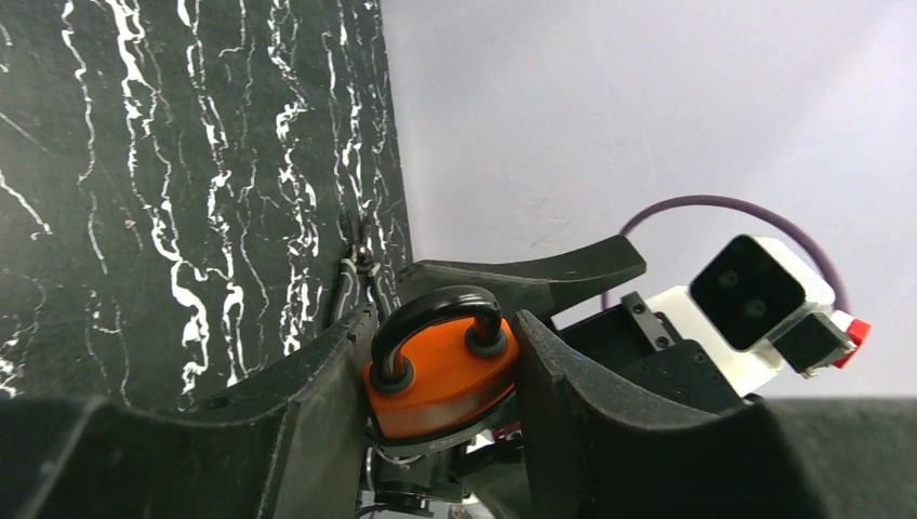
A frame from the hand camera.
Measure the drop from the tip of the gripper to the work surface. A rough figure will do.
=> 263 millimeters
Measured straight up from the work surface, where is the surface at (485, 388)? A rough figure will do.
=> 282 millimeters
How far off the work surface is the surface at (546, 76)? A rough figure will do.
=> 222 millimeters
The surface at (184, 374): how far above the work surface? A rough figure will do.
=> 0 millimeters
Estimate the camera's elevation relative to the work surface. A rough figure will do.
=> 326 millimeters
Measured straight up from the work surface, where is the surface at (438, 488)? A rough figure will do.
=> 140 millimeters
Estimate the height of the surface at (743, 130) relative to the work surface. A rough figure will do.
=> 441 millimeters
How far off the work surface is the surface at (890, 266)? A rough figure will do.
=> 565 millimeters
